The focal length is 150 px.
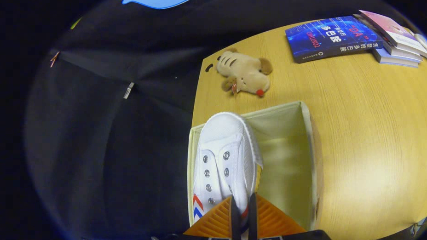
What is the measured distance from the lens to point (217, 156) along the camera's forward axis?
0.15 metres

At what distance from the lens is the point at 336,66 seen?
0.26 m

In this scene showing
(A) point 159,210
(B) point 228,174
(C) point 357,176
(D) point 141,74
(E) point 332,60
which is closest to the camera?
(B) point 228,174

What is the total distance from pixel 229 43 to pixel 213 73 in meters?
0.24

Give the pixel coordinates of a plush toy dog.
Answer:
(243,73)

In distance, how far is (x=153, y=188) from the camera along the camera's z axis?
720 millimetres

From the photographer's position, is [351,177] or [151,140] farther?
[151,140]

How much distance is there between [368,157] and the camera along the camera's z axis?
0.16m

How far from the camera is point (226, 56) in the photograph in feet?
1.52

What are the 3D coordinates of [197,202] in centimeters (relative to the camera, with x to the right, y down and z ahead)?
(-2.2, 10.6, 14.7)

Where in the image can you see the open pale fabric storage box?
[308,150]

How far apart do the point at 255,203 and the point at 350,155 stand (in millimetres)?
237

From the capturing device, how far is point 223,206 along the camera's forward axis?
108mm

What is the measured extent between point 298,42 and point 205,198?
459 millimetres

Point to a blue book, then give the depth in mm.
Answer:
(331,37), 240 mm

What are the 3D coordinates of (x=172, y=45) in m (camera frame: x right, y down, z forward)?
(-0.231, -0.445, 0.677)

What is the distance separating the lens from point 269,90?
380mm

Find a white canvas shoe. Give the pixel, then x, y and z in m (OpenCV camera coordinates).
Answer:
(222, 154), at (0.009, 0.041, 0.150)

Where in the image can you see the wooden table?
(384,150)

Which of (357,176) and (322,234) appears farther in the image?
(357,176)

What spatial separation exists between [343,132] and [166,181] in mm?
857

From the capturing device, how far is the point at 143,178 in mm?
710
